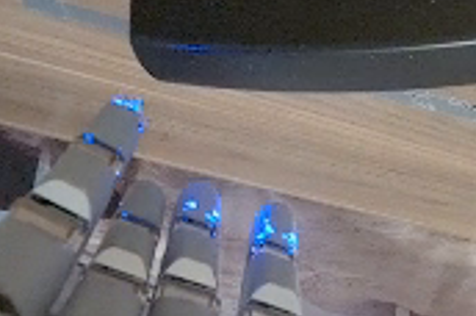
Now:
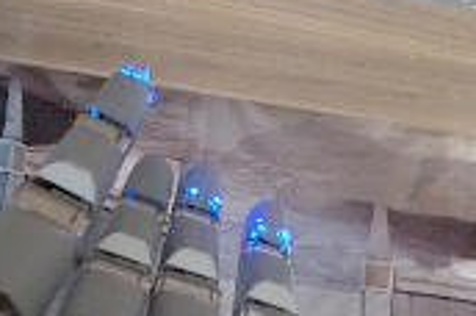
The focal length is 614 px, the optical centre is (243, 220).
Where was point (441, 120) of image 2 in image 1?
[466, 227]
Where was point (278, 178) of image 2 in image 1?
[300, 271]
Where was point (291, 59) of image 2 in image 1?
[327, 159]
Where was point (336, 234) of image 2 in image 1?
out of view
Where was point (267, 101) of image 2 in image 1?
[294, 193]
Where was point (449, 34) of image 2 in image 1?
out of view
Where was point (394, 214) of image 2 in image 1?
out of view
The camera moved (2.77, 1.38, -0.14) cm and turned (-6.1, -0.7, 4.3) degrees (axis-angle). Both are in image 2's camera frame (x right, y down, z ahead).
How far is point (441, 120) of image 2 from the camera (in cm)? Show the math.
Same point in image 1: (466, 227)
Lens distortion: small, but non-square pixels can throw off triangulation
Depth ~ 53.8 cm
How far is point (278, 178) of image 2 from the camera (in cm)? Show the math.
Same point in image 1: (300, 271)
Lens distortion: small
Without the rotation = (300, 271) rotated by (6.1, 0.7, -4.3) degrees = (309, 201)
Disparity in x = 309 - 278 = 31 px
Pixels from centre = 309 - 243 = 66 px
Depth = (focal length * move right - pixels from centre * move ahead) / disparity = (614 * 2.77 - 66 * (-0.14)) / 31 = (1700.78 - (-9.24)) / 31 = 1710.02 / 31 = 55.2 cm
